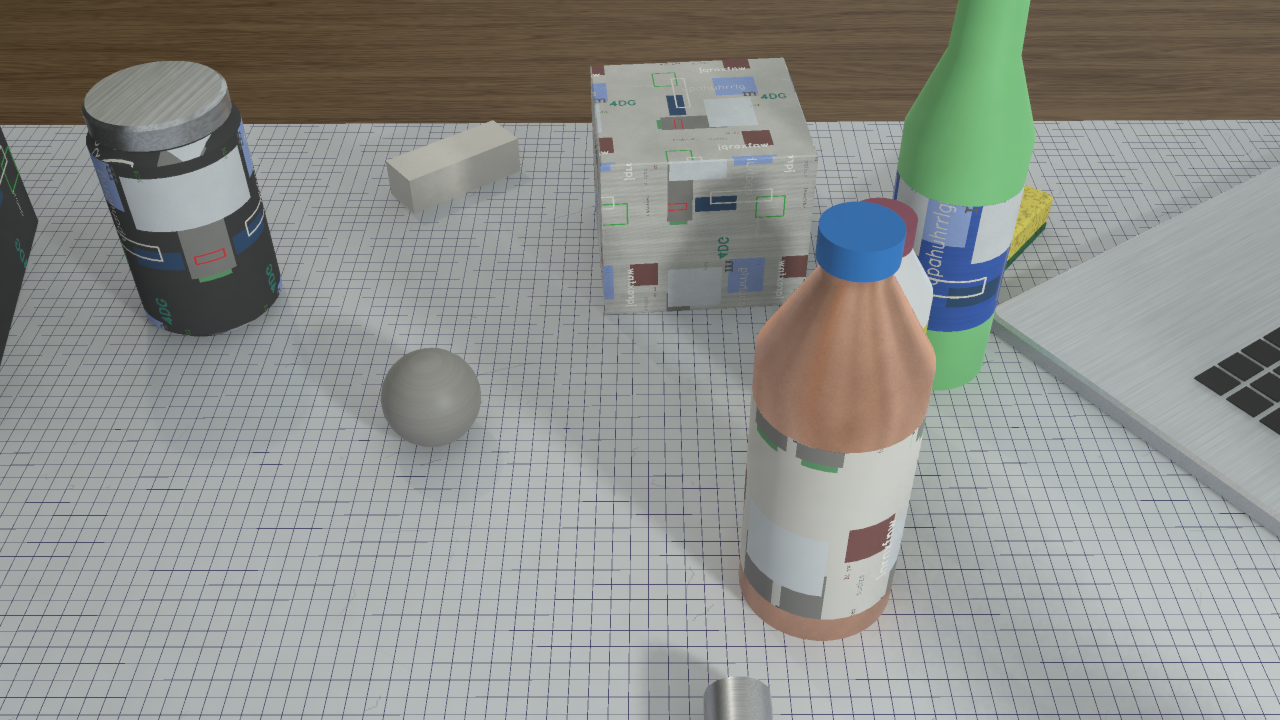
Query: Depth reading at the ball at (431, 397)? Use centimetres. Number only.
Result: 57.8
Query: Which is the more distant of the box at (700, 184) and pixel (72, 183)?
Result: pixel (72, 183)
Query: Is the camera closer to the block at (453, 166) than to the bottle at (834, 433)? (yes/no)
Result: No
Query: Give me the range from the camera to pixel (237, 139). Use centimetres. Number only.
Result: 62.5
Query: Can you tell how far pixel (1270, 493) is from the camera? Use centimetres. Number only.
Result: 56.8
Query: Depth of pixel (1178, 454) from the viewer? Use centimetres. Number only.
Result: 59.3
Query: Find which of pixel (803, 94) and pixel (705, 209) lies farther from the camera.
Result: pixel (803, 94)
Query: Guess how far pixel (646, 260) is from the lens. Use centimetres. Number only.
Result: 66.4
